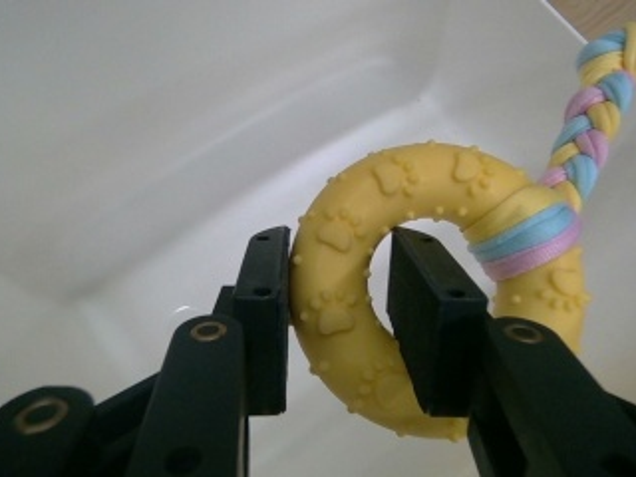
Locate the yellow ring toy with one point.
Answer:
(374, 307)

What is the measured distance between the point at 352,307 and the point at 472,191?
0.034 metres

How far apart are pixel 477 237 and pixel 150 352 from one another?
0.550ft

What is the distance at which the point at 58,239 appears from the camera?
0.198 m

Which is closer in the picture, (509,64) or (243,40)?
(243,40)

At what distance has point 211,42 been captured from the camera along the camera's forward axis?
0.610 feet

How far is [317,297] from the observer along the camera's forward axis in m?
0.088

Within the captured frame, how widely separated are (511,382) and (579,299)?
37 millimetres

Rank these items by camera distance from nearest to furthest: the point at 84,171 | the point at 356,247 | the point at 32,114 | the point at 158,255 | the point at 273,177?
the point at 356,247 < the point at 32,114 < the point at 84,171 < the point at 158,255 < the point at 273,177

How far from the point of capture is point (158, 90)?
0.186m

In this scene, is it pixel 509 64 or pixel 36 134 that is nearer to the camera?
pixel 36 134

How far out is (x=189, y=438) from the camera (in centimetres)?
4.9

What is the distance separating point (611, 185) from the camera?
0.690 feet

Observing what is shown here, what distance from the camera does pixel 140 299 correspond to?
0.208m

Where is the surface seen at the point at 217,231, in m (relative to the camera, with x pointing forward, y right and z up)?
(0.224, -0.053, 0.004)

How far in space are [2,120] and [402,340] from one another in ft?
0.489

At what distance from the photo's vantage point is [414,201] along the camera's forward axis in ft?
0.296

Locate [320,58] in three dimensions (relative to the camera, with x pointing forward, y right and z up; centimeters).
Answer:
(24.4, 0.1, 10.2)
